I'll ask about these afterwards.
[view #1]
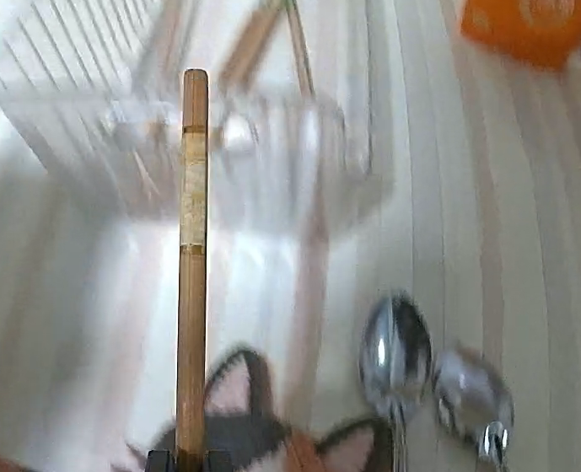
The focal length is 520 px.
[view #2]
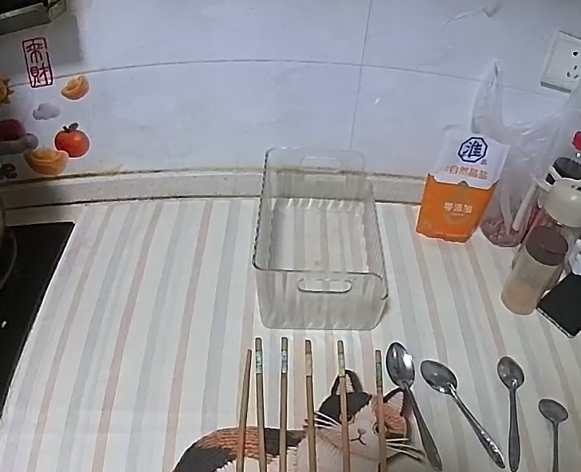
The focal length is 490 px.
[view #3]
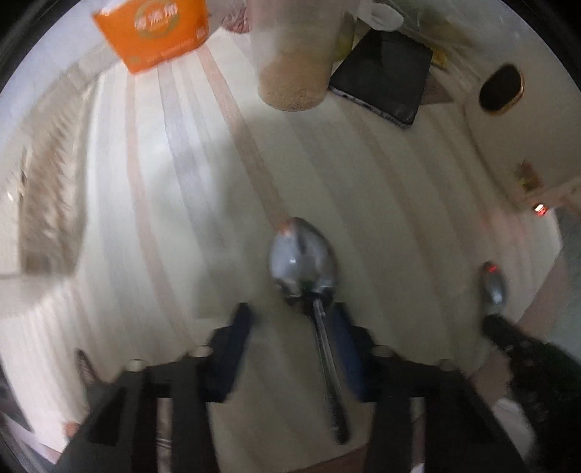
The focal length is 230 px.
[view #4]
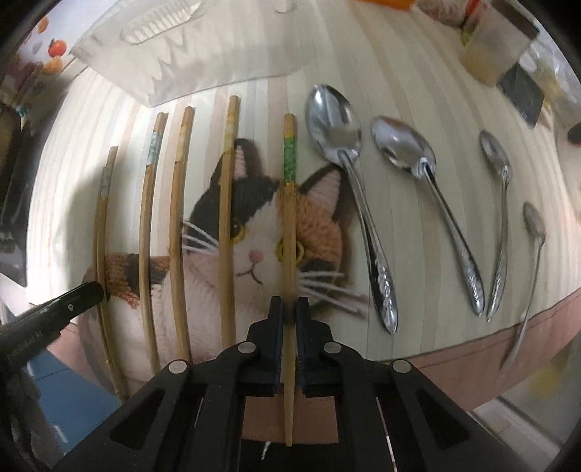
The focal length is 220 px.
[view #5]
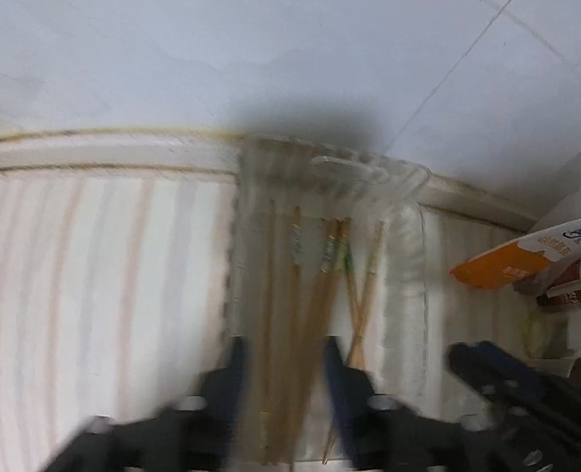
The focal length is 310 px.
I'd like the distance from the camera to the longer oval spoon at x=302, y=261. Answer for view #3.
114 mm

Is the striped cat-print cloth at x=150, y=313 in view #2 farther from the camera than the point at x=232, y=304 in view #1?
yes

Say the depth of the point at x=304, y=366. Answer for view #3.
124 mm

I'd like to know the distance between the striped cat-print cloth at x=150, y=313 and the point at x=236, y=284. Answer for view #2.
122 mm

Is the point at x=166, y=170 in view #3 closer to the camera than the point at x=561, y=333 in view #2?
yes

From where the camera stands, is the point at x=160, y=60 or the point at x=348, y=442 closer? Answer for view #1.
the point at x=348, y=442

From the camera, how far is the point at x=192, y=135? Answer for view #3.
149 mm

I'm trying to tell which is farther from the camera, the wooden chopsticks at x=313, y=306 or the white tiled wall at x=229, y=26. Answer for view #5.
the wooden chopsticks

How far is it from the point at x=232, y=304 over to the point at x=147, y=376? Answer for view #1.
51 mm

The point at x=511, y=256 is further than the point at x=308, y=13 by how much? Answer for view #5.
107 mm

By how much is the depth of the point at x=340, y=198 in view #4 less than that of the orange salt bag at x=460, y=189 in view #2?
557 mm

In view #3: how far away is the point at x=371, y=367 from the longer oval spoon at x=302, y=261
61 mm

